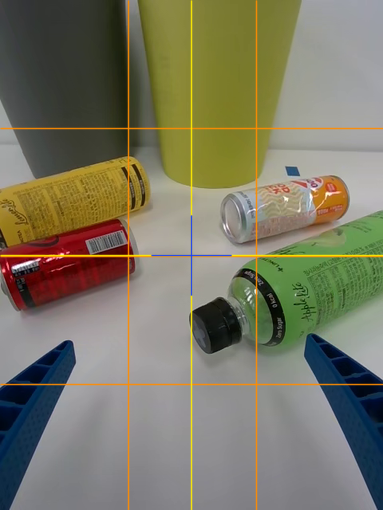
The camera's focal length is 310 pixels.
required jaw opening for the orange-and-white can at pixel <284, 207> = 5.1cm
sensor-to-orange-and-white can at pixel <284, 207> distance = 31.4cm
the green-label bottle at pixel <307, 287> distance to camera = 19.9cm
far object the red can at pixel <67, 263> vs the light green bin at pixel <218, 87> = the light green bin
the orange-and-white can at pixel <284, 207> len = 14.1cm
